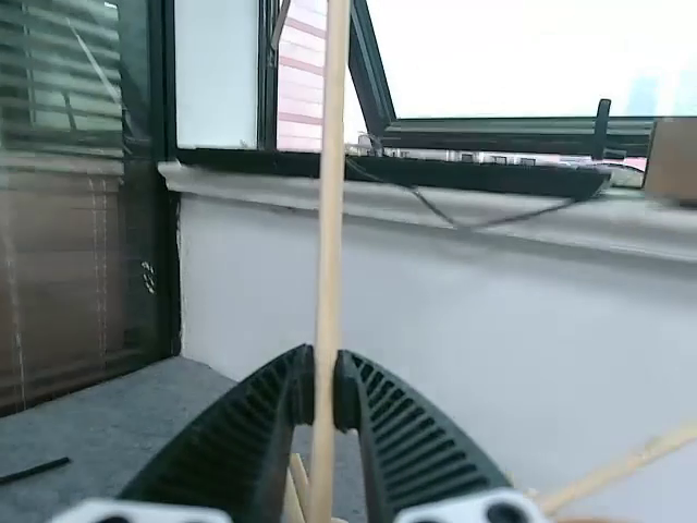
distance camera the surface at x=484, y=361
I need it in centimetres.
43.8

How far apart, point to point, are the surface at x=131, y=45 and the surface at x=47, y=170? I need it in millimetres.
184

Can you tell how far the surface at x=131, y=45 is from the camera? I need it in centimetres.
60.2

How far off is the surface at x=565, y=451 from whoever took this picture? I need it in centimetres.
40.4

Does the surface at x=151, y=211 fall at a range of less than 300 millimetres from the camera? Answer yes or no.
No.

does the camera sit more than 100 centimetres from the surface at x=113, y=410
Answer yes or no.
No.

